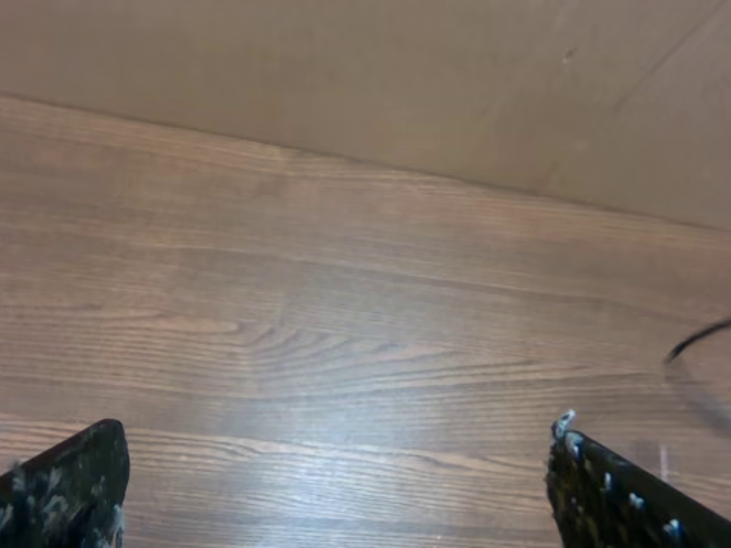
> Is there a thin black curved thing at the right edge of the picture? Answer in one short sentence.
Yes, a thin black curved thing comes in from the right edge.
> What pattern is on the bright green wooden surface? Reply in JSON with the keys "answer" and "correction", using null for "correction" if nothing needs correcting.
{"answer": "wood grain", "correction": "The wooden surface is brown, not bright green."}
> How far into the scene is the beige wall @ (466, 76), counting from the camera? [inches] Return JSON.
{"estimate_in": 22.0}
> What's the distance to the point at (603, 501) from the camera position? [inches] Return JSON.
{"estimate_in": 3.1}
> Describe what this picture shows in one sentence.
The dark, speckled tips of a gripper reach in at the bottom corners over a mostly bare brown wood-grain surface, with a plain beige-brown area along the top.
